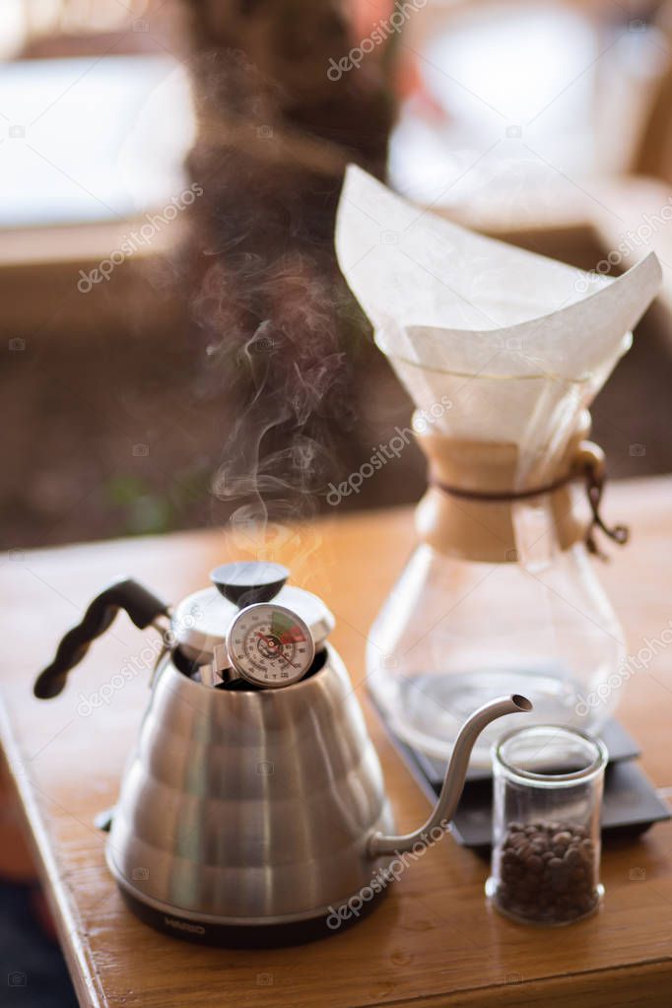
length estimate for the leather cord tie:
11 cm
breadth of the glass jar:
5 cm
the glass jar size along longest axis:
10 cm
